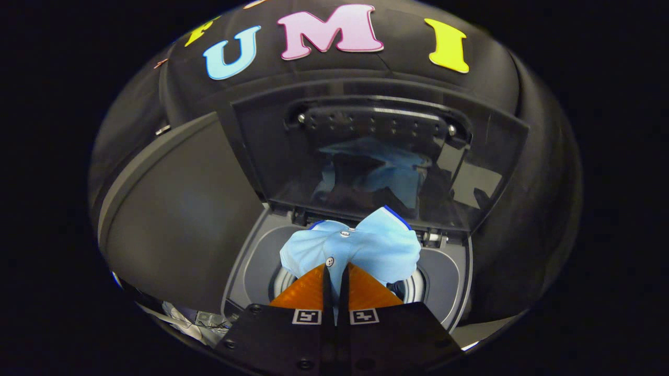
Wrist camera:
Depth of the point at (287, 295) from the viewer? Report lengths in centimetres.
8.7 centimetres.
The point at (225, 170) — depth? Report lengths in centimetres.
23.7 centimetres.
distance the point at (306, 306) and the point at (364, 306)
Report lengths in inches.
1.3 inches.
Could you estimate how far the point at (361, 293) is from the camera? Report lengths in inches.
3.6 inches.
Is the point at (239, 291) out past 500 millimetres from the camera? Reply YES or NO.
NO.
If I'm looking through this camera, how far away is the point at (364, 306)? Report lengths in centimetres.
7.5 centimetres.
